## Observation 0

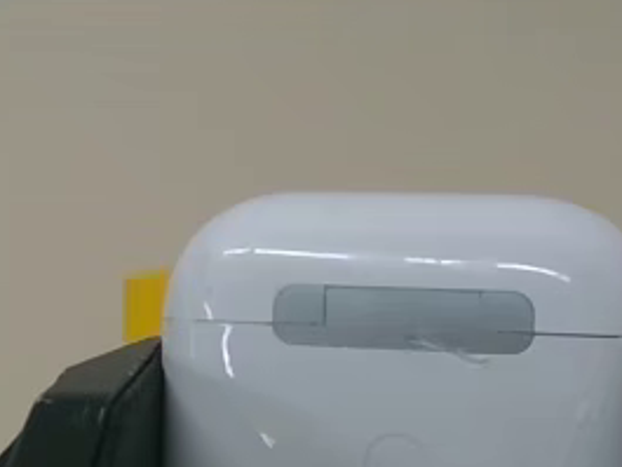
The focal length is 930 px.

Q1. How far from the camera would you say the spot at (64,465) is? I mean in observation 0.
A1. Roughly 6.9 centimeters.

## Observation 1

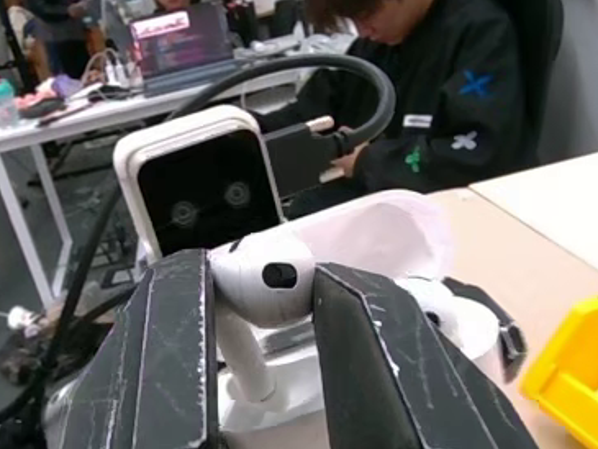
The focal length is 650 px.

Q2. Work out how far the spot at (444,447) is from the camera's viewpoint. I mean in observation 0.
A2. Roughly 8.3 centimeters.

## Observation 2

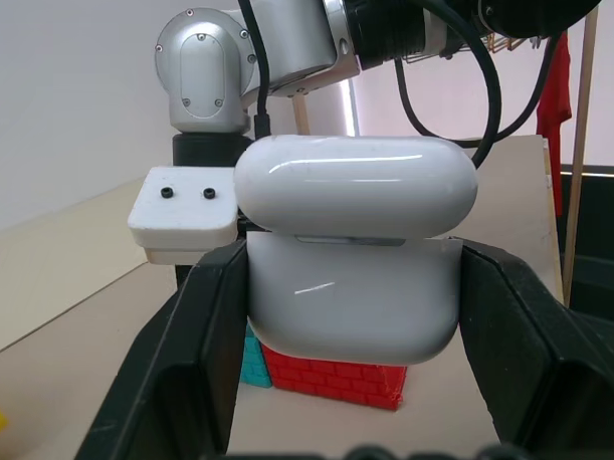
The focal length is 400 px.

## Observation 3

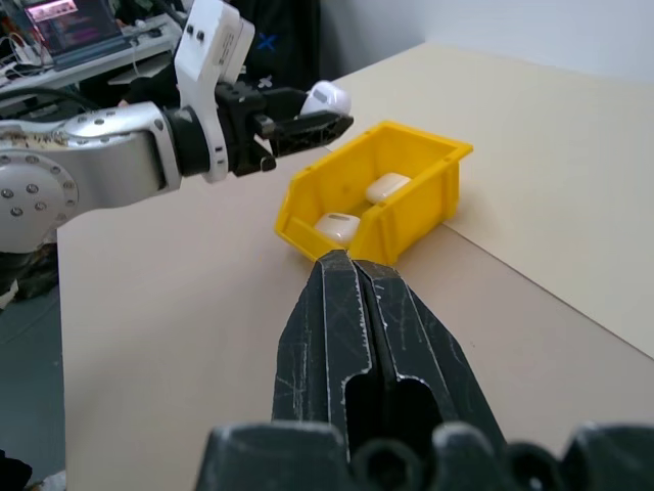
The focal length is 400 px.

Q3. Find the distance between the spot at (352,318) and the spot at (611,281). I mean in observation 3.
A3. Roughly 35.2 centimeters.

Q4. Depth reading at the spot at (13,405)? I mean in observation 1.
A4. Roughly 27.4 centimeters.

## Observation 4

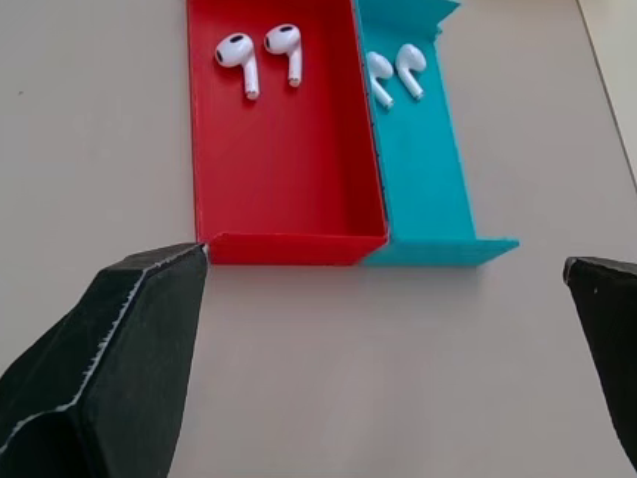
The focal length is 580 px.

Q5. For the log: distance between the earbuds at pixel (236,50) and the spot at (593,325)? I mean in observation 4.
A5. Roughly 21.8 centimeters.

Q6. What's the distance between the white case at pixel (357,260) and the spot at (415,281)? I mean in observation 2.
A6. Roughly 1.3 centimeters.

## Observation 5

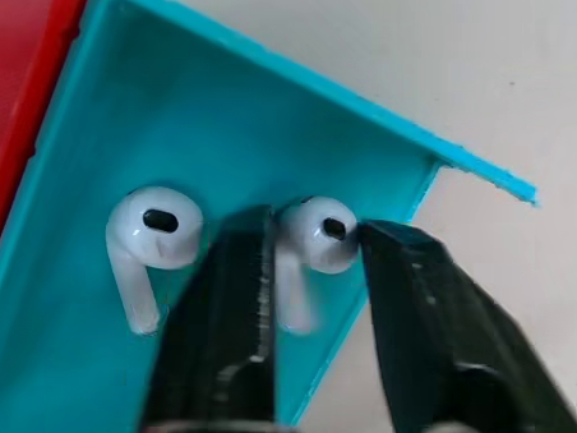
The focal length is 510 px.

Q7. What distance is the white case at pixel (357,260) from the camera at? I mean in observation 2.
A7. Roughly 8.7 centimeters.

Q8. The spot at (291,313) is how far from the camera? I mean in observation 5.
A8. Roughly 10.4 centimeters.

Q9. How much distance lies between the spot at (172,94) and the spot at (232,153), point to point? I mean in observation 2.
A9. Roughly 4.6 centimeters.

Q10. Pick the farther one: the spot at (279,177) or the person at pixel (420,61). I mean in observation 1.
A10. The person at pixel (420,61).

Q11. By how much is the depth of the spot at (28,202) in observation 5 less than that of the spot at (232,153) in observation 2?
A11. 15.8 centimeters.

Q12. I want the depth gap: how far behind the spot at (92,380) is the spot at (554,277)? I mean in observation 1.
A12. Roughly 52.1 centimeters.

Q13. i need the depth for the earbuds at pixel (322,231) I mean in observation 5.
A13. Roughly 9.7 centimeters.

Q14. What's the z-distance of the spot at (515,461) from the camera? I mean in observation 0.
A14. Roughly 8.3 centimeters.

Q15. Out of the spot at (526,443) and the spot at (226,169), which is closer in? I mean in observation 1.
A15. The spot at (526,443).

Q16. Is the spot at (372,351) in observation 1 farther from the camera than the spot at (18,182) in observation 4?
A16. No.

